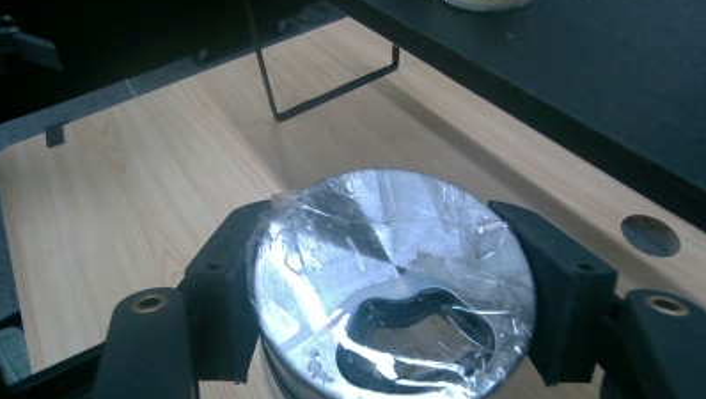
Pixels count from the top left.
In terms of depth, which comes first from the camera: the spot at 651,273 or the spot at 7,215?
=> the spot at 651,273
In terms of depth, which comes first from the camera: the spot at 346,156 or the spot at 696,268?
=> the spot at 696,268
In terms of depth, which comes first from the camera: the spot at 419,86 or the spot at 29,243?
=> the spot at 29,243
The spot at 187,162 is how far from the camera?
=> approx. 0.533 meters
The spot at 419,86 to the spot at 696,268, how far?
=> approx. 0.417 meters
